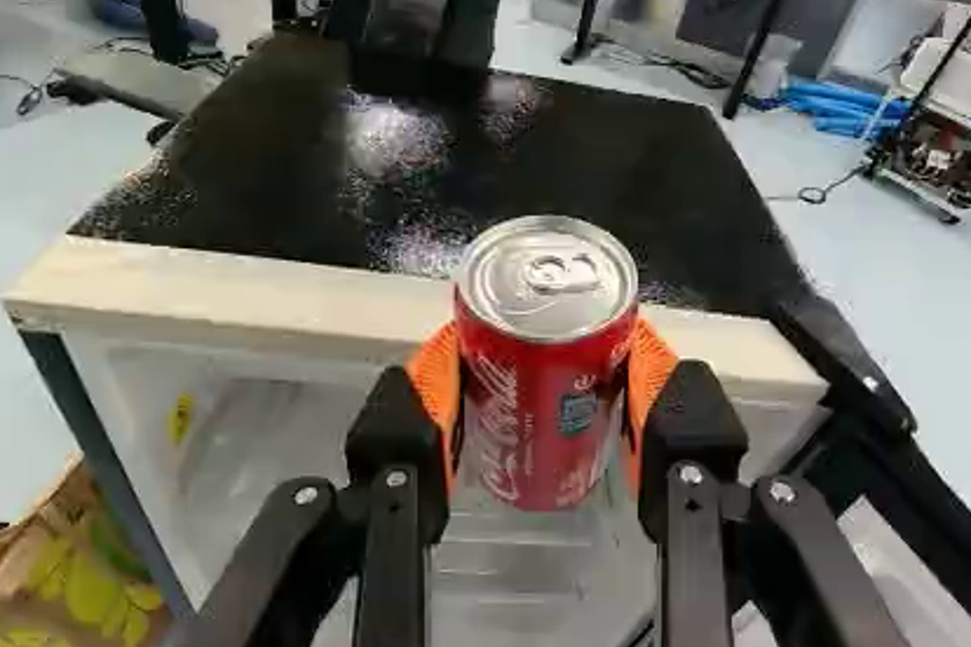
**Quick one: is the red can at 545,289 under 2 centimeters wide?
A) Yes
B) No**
B) No

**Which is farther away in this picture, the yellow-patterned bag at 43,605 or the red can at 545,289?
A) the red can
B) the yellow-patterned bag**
B) the yellow-patterned bag

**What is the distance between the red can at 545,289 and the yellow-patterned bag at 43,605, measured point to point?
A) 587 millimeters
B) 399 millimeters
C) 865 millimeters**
C) 865 millimeters

